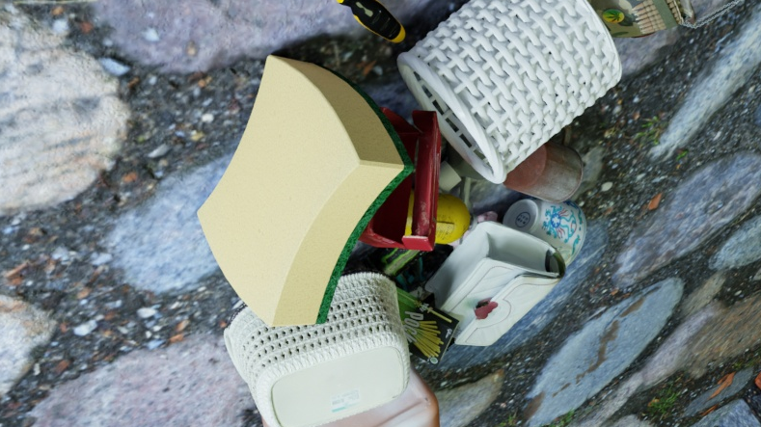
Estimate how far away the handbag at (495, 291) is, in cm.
132.3
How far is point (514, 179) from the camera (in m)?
1.194
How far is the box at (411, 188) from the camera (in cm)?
106.2
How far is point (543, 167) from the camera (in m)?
1.242
